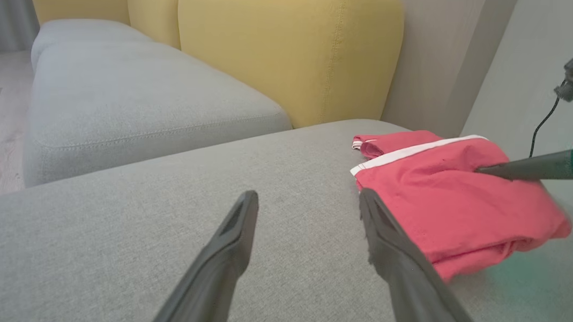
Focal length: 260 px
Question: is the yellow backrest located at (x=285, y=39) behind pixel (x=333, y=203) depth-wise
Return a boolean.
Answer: true

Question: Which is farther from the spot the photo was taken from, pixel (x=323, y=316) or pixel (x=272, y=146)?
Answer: pixel (x=272, y=146)

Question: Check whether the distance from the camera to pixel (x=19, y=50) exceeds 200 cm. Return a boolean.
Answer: true

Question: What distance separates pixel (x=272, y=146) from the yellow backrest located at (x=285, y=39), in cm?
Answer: 45.5 cm

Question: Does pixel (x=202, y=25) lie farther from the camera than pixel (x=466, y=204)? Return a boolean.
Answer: true

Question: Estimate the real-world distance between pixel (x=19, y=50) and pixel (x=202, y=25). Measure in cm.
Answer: 278.2 cm

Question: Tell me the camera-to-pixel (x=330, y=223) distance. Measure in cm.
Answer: 27.0 cm

